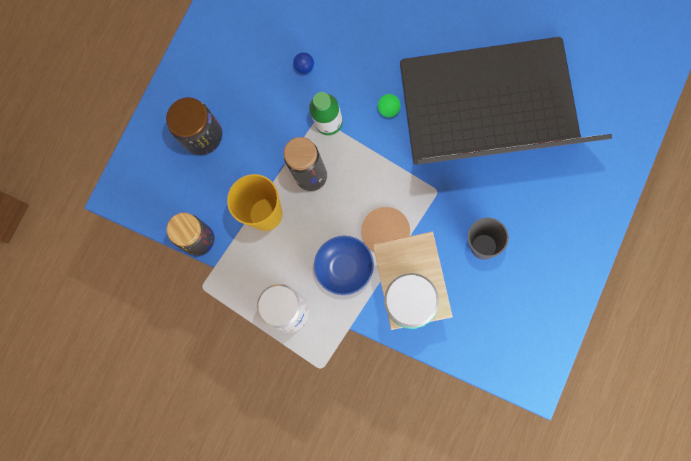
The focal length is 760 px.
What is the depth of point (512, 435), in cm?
196.2
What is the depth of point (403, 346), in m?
1.333
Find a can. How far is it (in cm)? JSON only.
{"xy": [282, 308], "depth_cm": 125.5}
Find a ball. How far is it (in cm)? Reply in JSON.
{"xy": [389, 105], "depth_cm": 138.5}
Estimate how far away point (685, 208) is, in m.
2.041
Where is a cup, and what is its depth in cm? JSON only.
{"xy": [487, 238], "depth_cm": 135.5}
